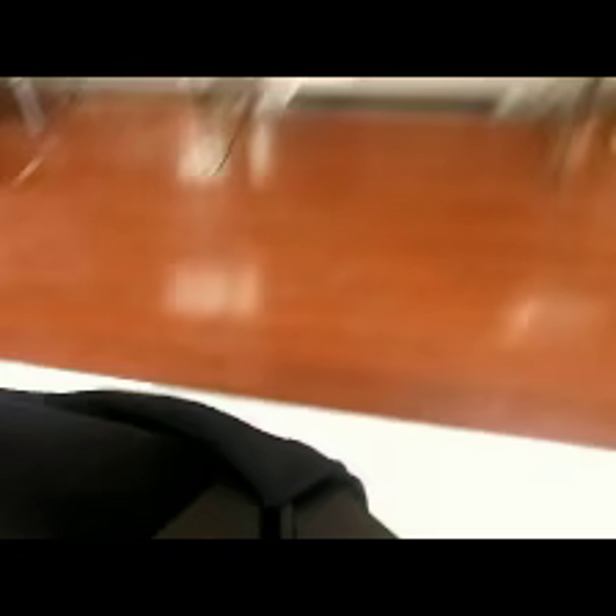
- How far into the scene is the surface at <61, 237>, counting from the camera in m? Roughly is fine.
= 1.6
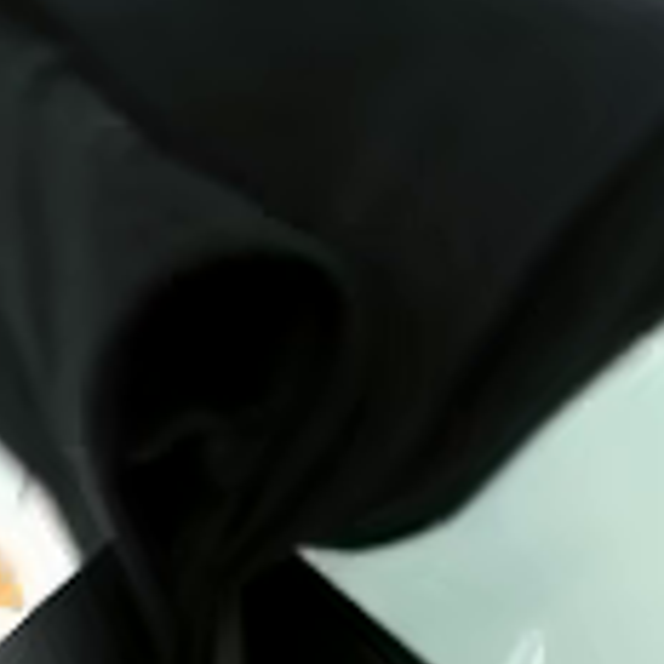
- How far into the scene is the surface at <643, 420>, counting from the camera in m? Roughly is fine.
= 0.3
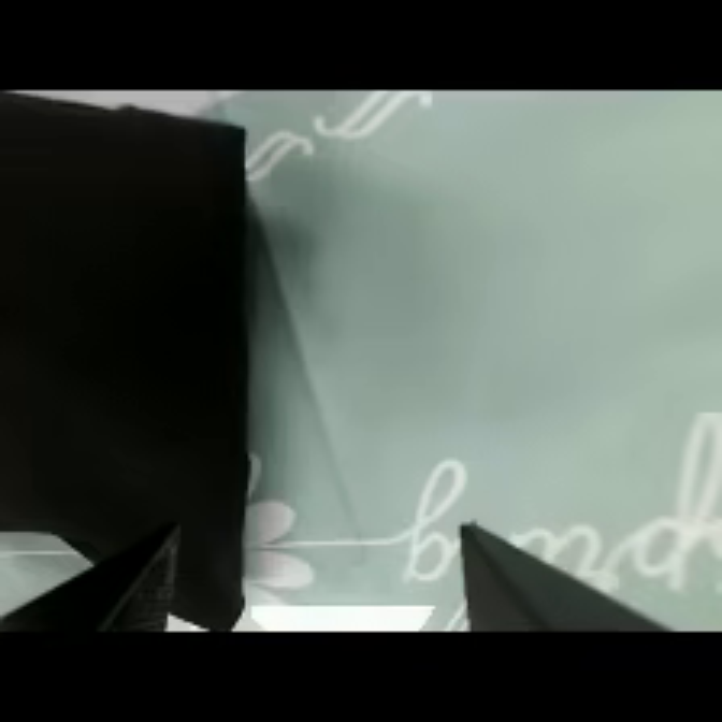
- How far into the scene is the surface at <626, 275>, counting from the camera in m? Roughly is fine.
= 0.2
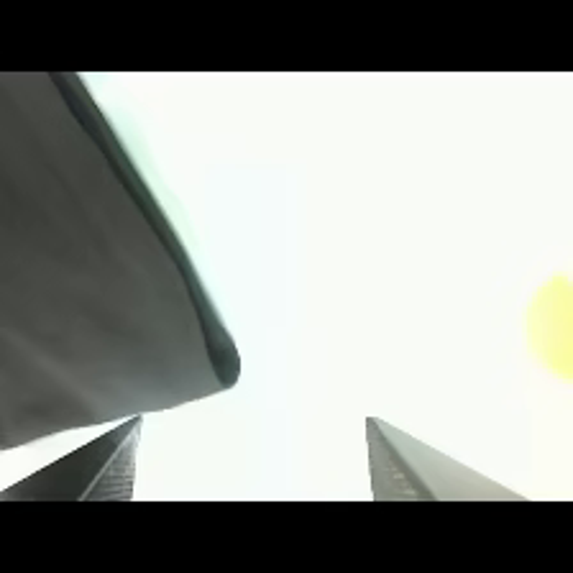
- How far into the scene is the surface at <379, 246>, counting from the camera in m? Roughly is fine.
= 0.2
